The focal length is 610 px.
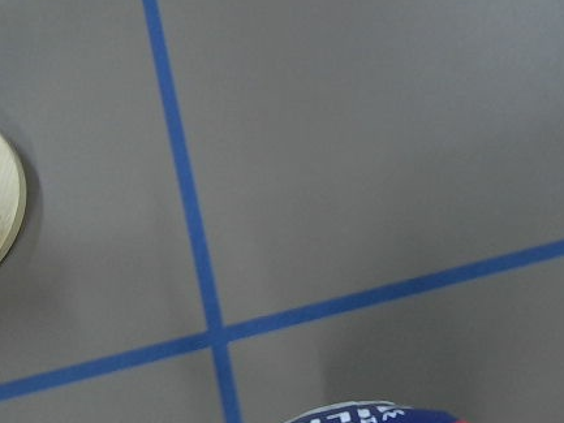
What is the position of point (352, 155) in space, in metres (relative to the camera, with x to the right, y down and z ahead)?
(0.046, -0.037, 0.400)

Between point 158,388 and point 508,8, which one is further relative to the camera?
point 508,8

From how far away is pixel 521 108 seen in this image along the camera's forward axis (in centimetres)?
40.1

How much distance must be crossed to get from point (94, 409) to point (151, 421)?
35mm

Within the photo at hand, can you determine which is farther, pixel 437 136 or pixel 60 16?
pixel 60 16

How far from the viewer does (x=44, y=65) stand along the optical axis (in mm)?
435

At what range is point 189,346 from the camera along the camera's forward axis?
14.56 inches

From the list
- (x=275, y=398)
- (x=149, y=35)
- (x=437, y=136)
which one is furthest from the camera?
(x=149, y=35)

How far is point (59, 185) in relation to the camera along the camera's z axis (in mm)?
408

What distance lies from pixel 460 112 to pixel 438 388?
0.598ft

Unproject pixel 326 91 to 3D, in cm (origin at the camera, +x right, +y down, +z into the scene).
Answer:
(3.0, -8.1, 41.5)

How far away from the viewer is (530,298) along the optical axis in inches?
14.29

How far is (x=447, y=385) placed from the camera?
35.1 cm

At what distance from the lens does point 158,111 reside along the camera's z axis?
1.374 feet

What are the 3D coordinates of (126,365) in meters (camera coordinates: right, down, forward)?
(-0.093, 0.093, 0.369)

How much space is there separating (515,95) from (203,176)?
21.6 cm

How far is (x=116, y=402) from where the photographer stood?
363 millimetres

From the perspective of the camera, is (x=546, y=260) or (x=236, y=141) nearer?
(x=546, y=260)

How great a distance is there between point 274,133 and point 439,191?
0.379ft

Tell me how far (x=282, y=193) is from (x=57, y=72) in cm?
17.7

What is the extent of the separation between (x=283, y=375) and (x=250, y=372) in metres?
0.020

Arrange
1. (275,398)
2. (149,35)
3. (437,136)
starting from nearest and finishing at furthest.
(275,398) → (437,136) → (149,35)

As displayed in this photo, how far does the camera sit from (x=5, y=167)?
0.401 m
